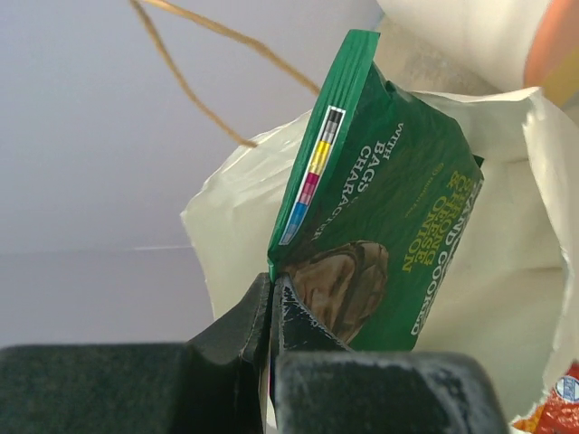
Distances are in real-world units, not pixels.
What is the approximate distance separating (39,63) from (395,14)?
1.109 feet

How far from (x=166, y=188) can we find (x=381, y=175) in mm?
445

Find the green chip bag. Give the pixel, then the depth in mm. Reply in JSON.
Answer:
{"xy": [389, 217], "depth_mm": 164}

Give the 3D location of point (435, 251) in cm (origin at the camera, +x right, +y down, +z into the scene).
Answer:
(7.4, 1.7, 18.3)

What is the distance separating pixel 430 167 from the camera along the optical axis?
0.165 metres

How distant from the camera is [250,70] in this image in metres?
0.459

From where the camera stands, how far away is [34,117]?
359 mm

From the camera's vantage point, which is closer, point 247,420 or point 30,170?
point 247,420

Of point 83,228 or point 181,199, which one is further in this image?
point 181,199

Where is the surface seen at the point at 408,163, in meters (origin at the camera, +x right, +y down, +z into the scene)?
(0.051, -0.025, 0.156)

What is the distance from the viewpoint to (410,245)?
0.175 metres

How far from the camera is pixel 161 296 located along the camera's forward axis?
0.550 meters

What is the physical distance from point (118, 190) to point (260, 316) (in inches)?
18.00

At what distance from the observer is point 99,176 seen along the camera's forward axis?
45.0cm

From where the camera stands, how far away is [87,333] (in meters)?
0.445

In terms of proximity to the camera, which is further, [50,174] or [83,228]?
[83,228]

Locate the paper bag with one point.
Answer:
[534,262]

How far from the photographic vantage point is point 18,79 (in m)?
0.329

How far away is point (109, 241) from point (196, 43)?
32.7cm
